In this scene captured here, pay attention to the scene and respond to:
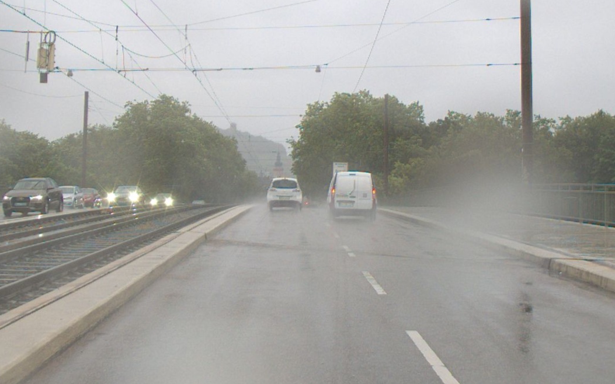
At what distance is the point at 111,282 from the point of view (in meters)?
12.2

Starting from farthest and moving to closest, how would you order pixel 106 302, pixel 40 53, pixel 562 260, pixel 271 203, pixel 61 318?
pixel 271 203, pixel 40 53, pixel 562 260, pixel 106 302, pixel 61 318

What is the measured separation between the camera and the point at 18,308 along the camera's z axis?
10401 mm

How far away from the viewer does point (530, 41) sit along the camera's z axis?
3803cm

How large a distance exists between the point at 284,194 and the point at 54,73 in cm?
1375

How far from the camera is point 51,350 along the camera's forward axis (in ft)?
25.6

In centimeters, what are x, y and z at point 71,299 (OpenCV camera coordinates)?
(-254, 110, 1019)

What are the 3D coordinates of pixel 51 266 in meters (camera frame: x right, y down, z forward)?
(-4.25, 1.18, 15.74)

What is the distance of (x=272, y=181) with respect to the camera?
47.8 m

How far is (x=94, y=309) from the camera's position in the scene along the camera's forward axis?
9.63 metres

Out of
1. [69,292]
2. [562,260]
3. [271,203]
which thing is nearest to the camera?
[69,292]

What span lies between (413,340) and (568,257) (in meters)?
8.34

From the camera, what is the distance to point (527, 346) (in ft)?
28.6

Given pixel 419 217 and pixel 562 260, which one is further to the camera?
pixel 419 217

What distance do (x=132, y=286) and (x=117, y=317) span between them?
4.60 ft

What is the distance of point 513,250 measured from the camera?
19435mm

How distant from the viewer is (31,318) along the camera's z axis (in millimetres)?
8918

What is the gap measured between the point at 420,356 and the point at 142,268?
665 centimetres

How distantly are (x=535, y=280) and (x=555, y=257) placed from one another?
213cm

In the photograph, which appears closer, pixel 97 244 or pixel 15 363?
pixel 15 363

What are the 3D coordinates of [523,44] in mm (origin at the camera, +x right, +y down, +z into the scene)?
(8754, -5684, 38008)

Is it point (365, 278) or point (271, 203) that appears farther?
point (271, 203)

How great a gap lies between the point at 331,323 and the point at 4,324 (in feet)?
10.8
